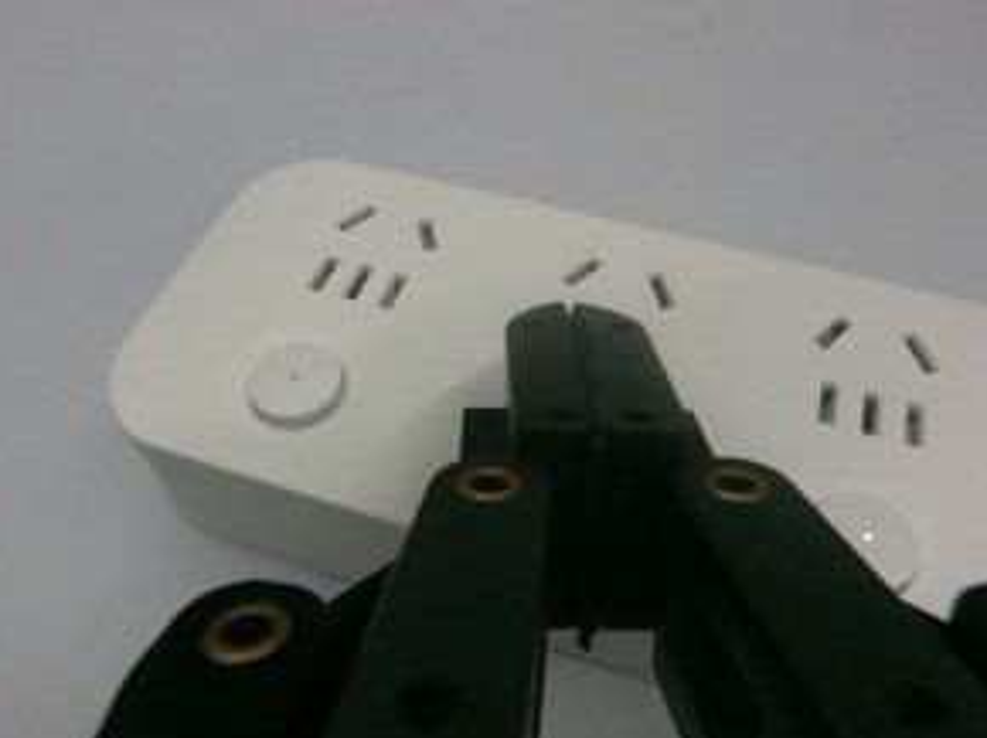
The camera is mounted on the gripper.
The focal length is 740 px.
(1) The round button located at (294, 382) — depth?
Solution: About 11.3 cm from the camera.
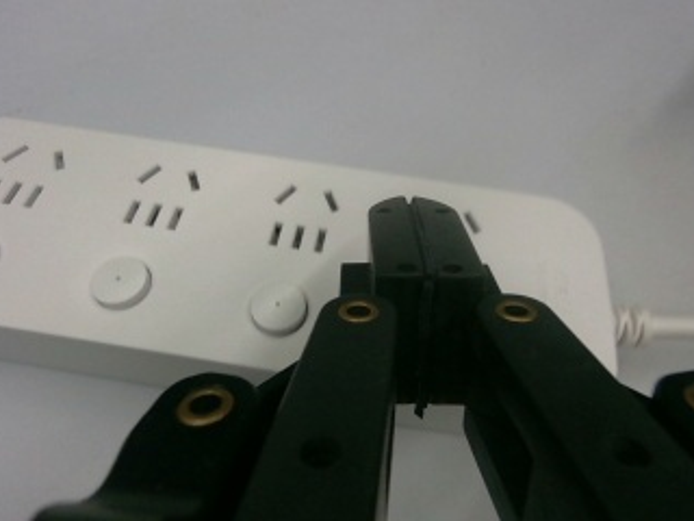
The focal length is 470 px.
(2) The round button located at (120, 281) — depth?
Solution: About 12.2 cm from the camera.
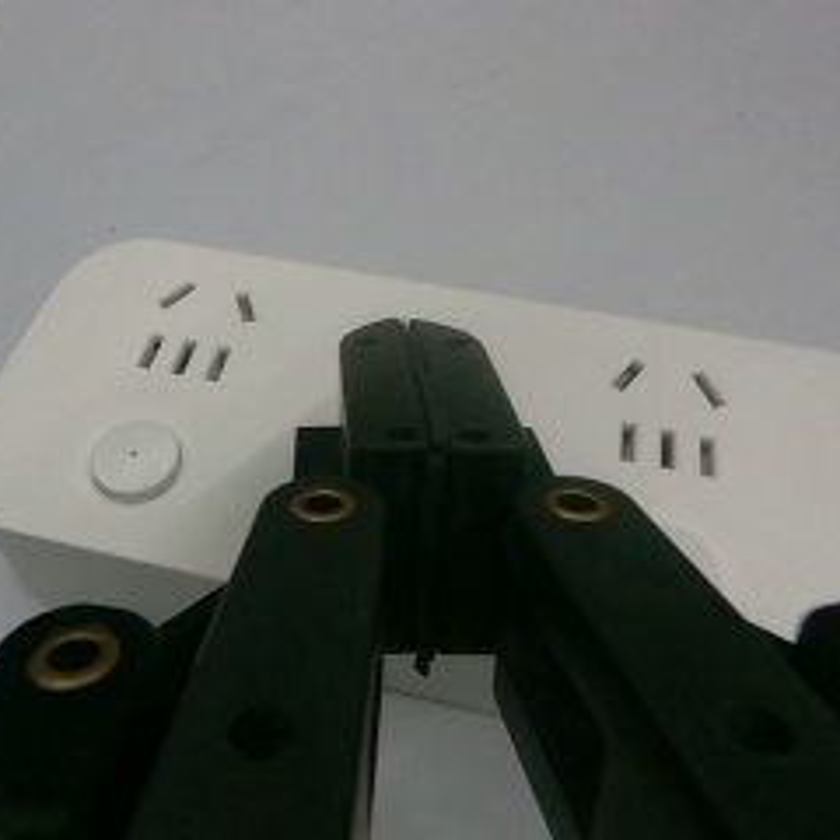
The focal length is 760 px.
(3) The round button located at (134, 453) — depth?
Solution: About 12.4 cm from the camera.
